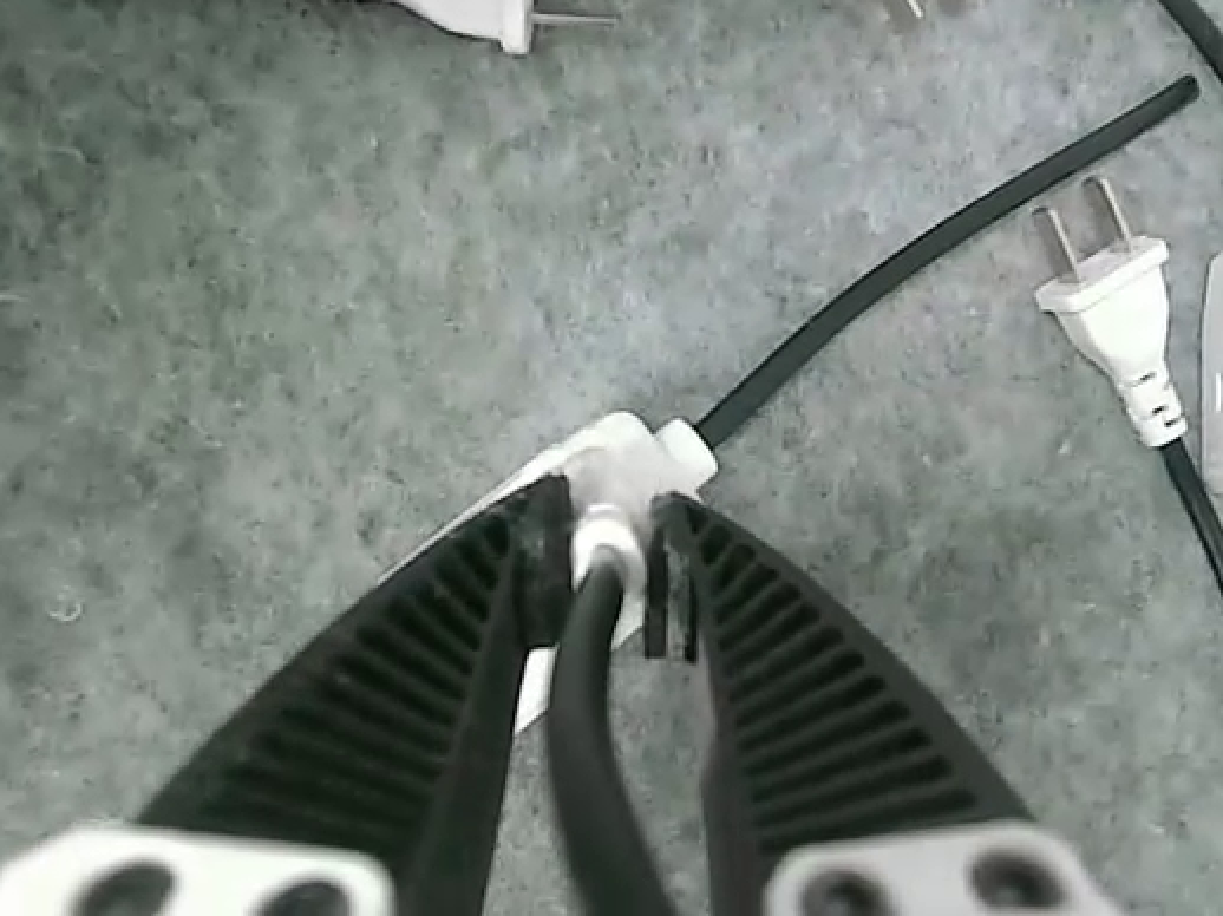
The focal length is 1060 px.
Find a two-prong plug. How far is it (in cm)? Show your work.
Pixel: (1110, 301)
Endpoints: (1077, 347), (1163, 282)
Size in the image = sqrt((1163 - 1077)^2 + (347 - 282)^2) = 108 px
Real size ≈ 2.0 cm
Distance from the camera = focal length * real size / size in the image = 1060 * 2.0 / 108 = 19.6 cm
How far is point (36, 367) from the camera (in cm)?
16.1
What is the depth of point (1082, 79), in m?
0.216
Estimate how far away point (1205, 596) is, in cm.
21.4
